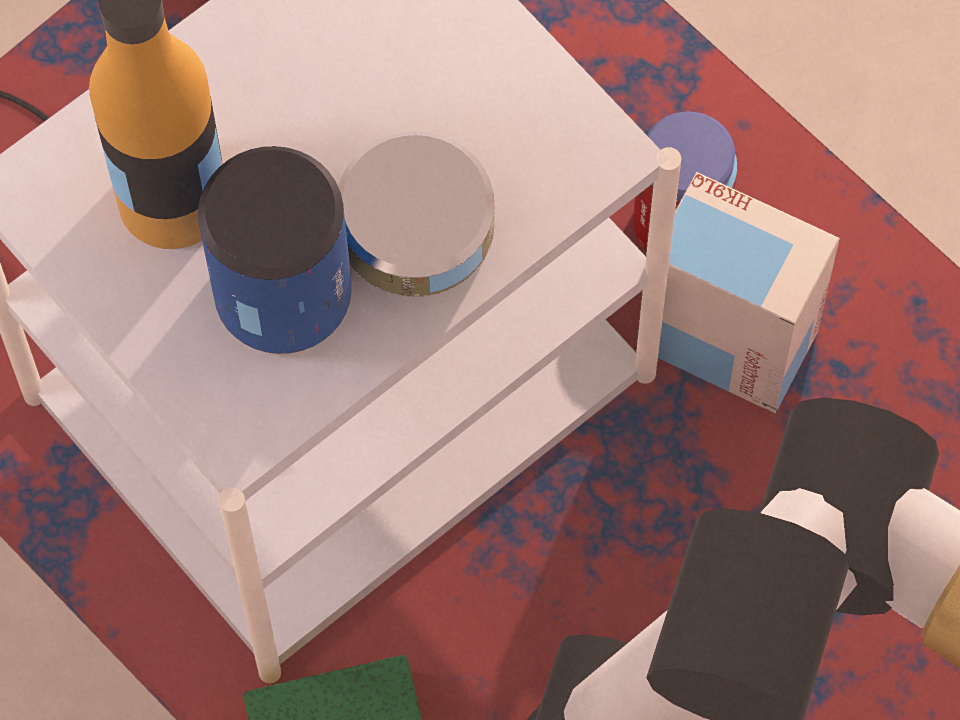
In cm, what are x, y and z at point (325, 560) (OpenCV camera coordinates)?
(-9.5, 12.3, 208.8)

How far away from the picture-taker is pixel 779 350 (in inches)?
80.57

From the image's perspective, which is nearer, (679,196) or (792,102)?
(679,196)

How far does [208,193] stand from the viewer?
1724 mm

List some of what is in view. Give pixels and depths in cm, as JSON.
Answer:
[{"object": "bottle", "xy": [153, 123], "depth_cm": 169.6}]

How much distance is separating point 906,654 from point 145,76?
0.673 metres

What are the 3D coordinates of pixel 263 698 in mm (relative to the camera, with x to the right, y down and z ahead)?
(-130, 204, 2042)

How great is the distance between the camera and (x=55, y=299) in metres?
1.832

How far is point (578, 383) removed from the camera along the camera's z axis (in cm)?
213.0

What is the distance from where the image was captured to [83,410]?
6.972ft

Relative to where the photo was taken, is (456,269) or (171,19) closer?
(456,269)

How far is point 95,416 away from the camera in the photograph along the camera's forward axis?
6.967 ft

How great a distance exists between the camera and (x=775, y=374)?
6.833 feet

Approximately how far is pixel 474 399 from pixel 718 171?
235 mm

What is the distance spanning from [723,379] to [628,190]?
313 millimetres

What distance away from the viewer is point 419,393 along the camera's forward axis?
77.35 inches

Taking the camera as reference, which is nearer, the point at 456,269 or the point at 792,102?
the point at 456,269

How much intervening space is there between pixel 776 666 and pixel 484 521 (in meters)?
0.494
